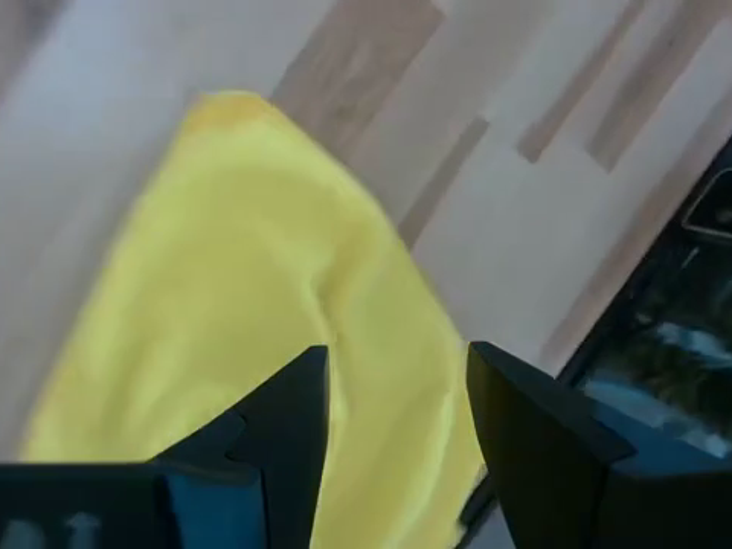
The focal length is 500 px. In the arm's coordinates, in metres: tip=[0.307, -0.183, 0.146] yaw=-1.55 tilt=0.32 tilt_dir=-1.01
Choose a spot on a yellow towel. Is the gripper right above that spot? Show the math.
Yellow towel: at (260, 269)
Spot straight below the gripper: (293, 268)
Error right in the image ≈ -0.017 m
Error up in the image ≈ 0.000 m
Image right, in the arm's axes = (cos(yaw), sin(yaw)) = (cos(-1.55), sin(-1.55)) = (0.021, -1.000)
Image up, in the arm's axes = (-sin(yaw), cos(yaw)) = (1.000, 0.021)
Move = error right × image right + error up × image up = -0.017 × (0.021, -1.000) + 0.000 × (1.000, 0.021) = (0.000, 0.017) m
Goal = tip + move = (0.307, -0.183) + (0.000, 0.017) = (0.307, -0.166) m
Distance to move = √(0.000² + 0.017²) = 0.017 m
Lined up (within 0.02 m)? 0.017 < 0.02, so yes
